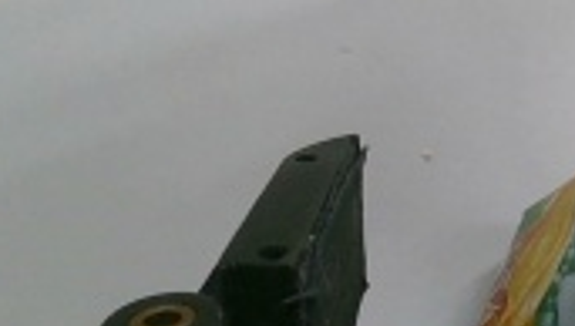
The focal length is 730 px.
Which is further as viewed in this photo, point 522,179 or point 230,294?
point 522,179

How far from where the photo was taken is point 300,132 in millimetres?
225

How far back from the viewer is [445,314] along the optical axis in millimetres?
202

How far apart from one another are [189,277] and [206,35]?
79 mm

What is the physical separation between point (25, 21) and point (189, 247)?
83mm

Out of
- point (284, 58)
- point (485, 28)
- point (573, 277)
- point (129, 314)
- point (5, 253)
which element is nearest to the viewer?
point (129, 314)

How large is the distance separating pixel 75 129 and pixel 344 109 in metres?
0.076

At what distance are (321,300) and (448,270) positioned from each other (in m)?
0.135

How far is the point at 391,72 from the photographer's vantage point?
24.3cm

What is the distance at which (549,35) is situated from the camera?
265 millimetres

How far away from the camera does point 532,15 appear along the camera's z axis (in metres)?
0.268

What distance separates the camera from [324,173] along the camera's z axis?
0.098 metres

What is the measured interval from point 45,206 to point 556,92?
167mm

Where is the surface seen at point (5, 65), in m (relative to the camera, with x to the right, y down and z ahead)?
(-0.074, -0.026, 0.221)

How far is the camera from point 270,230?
0.084 metres

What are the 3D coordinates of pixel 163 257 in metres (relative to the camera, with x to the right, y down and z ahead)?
(-0.031, 0.024, 0.199)

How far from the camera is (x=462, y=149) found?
23.2cm

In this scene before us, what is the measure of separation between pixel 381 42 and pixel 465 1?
0.042 metres

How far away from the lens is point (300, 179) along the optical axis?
9.8 cm

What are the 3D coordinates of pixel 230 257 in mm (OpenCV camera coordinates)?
(-5, 10, 79)

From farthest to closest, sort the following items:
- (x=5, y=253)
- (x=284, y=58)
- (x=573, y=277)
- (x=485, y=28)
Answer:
(x=485, y=28), (x=284, y=58), (x=5, y=253), (x=573, y=277)

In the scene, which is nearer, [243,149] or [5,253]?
[5,253]

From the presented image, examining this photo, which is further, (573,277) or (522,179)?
(522,179)
